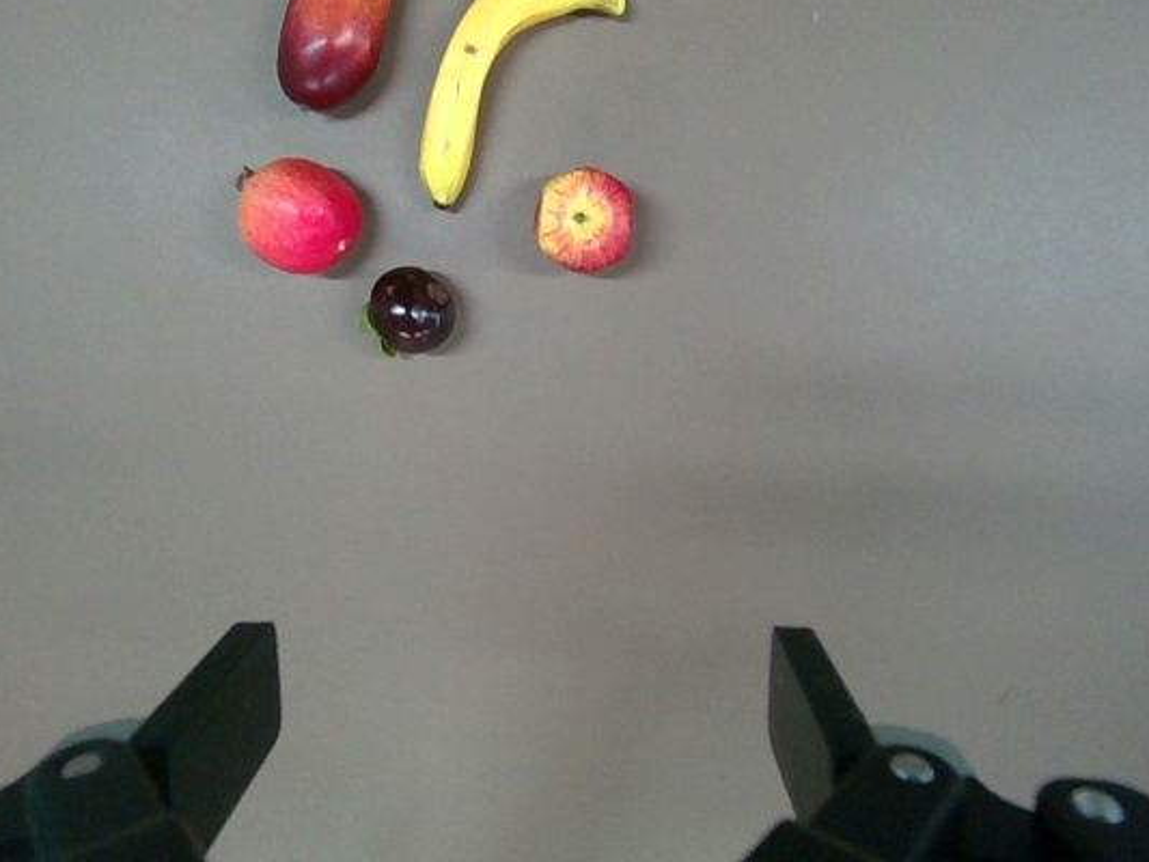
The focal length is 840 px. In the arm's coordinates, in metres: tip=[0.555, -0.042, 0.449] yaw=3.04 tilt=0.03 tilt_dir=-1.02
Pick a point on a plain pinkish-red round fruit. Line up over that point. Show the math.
Plain pinkish-red round fruit: pixel (298, 210)
Going straight down, the gripper lands at: (573, 397)
Offset right in the image ≈ -0.176 m
Offset up in the image ≈ 0.135 m
Image right, in the arm's axes = (cos(yaw), sin(yaw)) = (cos(3.04), sin(3.04)) = (-0.995, 0.101)
Image up, in the arm's axes = (-sin(yaw), cos(yaw)) = (-0.101, -0.995)
Move = offset right × image right + offset up × image up = -0.176 × (-0.995, 0.101) + 0.135 × (-0.101, -0.995) = (0.161, -0.152) m
Target = tip + move = (0.555, -0.042) + (0.161, -0.152) = (0.716, -0.194) m
Distance to move = √(0.161² + (-0.152)²) = 0.221 m
Lined up before the move (within 0.02 m)? 0.221 ≥ 0.02, so no
